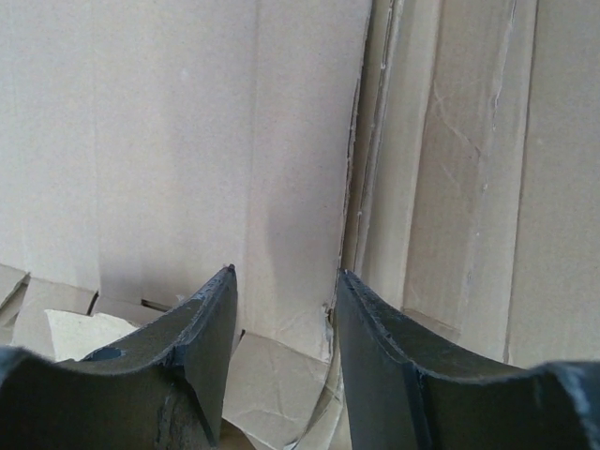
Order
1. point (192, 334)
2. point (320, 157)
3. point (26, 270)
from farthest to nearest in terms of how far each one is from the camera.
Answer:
point (26, 270) → point (320, 157) → point (192, 334)

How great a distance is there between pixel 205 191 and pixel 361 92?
8.0 cm

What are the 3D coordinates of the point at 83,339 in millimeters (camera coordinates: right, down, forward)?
(-95, 51, 175)

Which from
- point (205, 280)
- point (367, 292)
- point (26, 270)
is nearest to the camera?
point (367, 292)

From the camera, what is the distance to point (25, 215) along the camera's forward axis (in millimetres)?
228

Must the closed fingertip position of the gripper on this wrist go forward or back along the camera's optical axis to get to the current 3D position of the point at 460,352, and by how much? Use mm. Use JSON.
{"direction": "back", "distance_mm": 70}

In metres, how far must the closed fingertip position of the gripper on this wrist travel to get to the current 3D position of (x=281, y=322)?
0.031

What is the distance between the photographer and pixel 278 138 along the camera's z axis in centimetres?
15.9

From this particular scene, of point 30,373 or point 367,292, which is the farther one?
point 367,292

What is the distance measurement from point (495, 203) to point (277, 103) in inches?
3.76

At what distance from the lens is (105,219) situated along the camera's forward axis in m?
0.213

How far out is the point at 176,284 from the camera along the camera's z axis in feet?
0.649

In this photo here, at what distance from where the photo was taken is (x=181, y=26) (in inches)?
7.02

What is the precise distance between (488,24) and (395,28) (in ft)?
0.115

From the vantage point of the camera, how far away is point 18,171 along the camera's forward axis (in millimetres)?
223

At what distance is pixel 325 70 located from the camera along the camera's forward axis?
0.491 ft

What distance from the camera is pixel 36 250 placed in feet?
0.758

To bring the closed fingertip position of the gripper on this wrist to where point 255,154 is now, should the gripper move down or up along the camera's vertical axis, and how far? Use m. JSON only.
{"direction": "up", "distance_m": 0.048}

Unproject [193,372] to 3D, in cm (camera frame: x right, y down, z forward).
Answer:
(-2.1, 2.9, 7.9)

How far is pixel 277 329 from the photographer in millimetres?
172

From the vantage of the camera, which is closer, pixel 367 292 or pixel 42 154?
pixel 367 292

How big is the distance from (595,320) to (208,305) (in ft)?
0.476

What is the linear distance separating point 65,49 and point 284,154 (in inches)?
5.26

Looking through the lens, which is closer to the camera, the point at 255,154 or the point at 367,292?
the point at 367,292

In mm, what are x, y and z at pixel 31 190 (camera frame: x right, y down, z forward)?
(-152, -19, 224)

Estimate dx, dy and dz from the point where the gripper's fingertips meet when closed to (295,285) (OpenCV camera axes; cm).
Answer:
(0.3, 0.6, 1.7)

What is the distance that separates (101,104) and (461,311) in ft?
0.647
